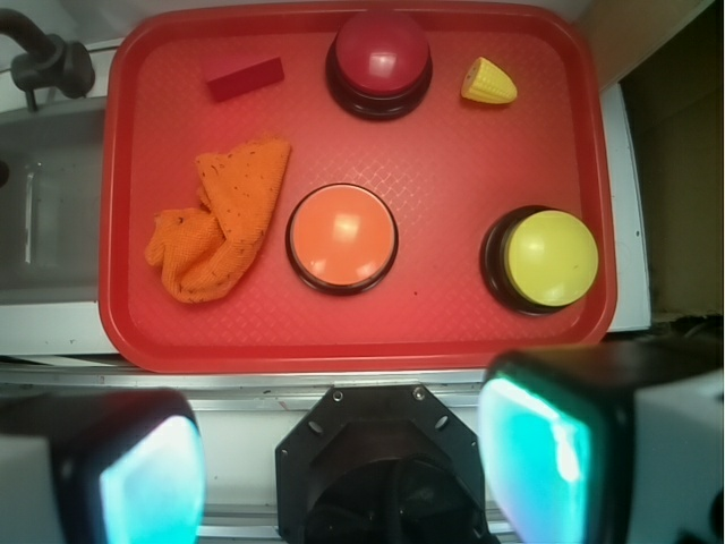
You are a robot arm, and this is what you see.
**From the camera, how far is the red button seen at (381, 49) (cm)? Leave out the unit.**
27.4

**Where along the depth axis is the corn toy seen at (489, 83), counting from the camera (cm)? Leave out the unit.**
28.8

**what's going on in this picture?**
a red tray holds three round buttons in red, orange and yellow, along with an orange cloth, a red block and a small yellow corn toy, with a gripper at the bottom of the view.

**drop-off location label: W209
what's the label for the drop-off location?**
the drop-off location is labeled W209.

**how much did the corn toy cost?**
i can't tell its price from the photo.

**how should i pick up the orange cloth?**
pinch a raised fold of the fabric and lift it gently straight up.

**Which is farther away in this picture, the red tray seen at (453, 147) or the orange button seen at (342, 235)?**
red tray

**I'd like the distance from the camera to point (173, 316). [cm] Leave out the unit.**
29.0

